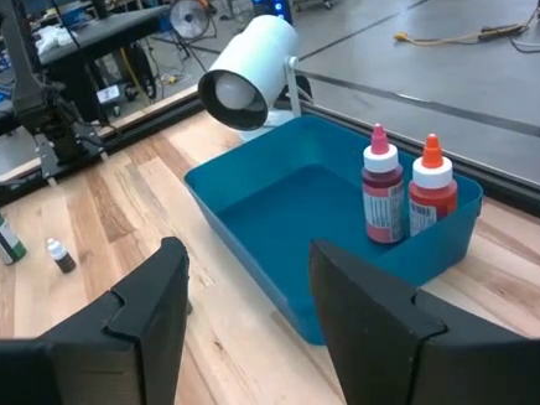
Question: If this image were rotated 180 degrees, which side of the gripper would the bottle at (x=384, y=186) be on, left or right?
A. right
B. left
Answer: B. left

Question: With pixel x growing to the right, is the bottle at (x=384, y=186)'s x-coordinate larger or smaller than the gripper's in the camera image?
A. smaller
B. larger
Answer: B. larger

